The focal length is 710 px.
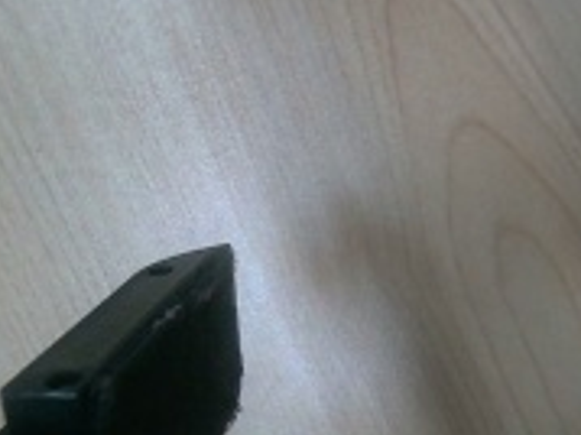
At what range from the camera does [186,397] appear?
8.7 cm

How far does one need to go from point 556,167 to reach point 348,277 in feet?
0.148

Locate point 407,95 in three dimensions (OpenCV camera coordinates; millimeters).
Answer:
(22, -23, 133)

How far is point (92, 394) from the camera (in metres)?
0.069

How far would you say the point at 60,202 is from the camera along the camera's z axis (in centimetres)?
14.8

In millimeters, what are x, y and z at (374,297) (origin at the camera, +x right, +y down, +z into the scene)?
(17, 15, 137)

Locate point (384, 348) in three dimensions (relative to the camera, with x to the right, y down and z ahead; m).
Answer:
(0.019, 0.026, 0.137)

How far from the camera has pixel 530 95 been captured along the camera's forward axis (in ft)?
0.419

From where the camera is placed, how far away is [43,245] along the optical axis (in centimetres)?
15.0

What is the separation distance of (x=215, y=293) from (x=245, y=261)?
45 mm

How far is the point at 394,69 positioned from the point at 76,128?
0.062 metres

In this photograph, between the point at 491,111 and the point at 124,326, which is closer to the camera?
the point at 124,326

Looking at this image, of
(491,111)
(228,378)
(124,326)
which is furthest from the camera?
(491,111)

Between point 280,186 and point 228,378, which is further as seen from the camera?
point 280,186

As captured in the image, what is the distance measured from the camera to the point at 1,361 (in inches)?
6.03

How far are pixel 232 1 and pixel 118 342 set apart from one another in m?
0.083

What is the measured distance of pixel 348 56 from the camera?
0.442 feet

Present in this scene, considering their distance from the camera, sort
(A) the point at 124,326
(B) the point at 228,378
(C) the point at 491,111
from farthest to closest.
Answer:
(C) the point at 491,111
(B) the point at 228,378
(A) the point at 124,326

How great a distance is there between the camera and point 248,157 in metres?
0.140

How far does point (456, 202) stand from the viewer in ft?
0.434

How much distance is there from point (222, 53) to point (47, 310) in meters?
0.061

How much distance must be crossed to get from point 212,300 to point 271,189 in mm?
48

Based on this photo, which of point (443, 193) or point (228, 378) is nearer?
point (228, 378)
